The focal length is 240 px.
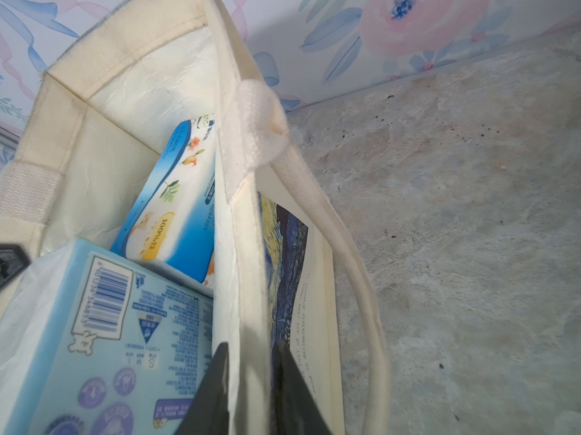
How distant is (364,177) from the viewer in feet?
1.211

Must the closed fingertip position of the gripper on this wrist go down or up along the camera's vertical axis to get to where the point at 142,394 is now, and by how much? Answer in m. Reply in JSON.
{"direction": "down", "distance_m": 0.042}

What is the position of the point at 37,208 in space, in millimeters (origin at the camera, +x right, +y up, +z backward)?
(-196, 7, -163)

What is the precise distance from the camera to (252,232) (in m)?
0.097

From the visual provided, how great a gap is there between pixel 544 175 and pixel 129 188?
43.2cm

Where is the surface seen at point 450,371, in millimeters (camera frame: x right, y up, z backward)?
(155, -142, -265)

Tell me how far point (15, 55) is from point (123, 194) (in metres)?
0.485

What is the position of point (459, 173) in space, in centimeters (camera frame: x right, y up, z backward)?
(20.1, 5.0, -32.9)

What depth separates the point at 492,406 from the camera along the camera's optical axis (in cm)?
24.7

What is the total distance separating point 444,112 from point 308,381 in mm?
359

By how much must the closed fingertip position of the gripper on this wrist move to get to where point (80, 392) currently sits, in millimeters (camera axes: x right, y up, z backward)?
(-87, -27, -9)

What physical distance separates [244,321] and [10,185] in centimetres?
21.2

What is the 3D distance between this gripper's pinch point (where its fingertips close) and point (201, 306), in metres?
0.101

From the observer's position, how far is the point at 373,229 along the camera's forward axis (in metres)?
0.339

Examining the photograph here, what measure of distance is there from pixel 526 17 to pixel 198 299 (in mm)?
505

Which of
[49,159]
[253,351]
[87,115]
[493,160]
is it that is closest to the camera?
[253,351]

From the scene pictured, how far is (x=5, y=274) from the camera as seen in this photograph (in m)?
0.143

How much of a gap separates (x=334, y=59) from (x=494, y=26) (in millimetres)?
201

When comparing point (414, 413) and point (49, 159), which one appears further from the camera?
point (414, 413)

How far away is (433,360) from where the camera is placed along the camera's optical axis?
0.272 m

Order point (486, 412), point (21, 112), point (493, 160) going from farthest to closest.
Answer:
point (21, 112)
point (493, 160)
point (486, 412)

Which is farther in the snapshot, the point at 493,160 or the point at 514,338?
the point at 493,160

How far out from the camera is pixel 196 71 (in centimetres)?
18.9

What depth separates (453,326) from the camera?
27.7cm

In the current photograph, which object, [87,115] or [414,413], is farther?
[414,413]

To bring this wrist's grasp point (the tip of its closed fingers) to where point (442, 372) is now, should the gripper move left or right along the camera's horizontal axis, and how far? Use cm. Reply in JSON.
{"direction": "right", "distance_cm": 16.1}

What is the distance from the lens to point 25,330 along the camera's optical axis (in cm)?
10.2
